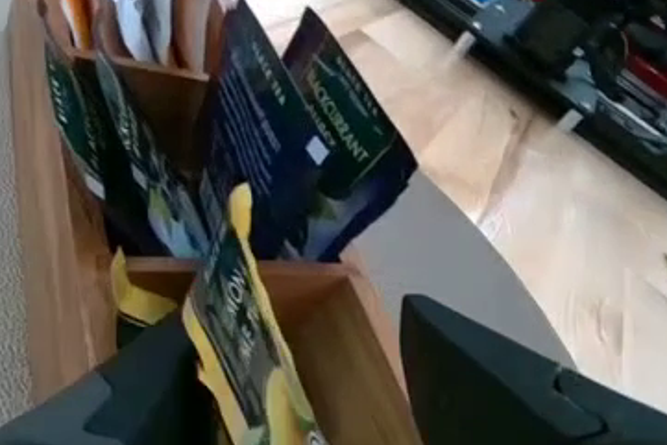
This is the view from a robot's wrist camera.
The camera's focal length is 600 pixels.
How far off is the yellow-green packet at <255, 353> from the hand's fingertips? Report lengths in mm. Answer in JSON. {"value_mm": 23}
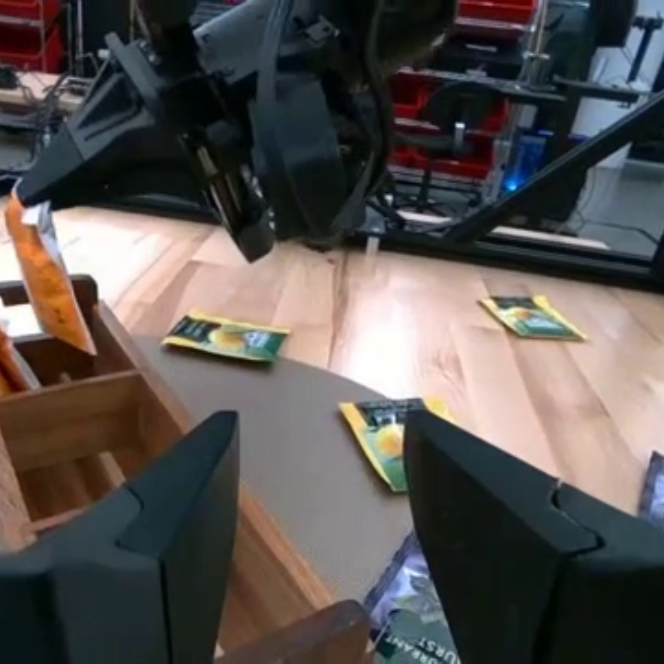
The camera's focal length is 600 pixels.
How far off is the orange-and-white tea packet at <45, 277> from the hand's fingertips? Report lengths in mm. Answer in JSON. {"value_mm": 189}
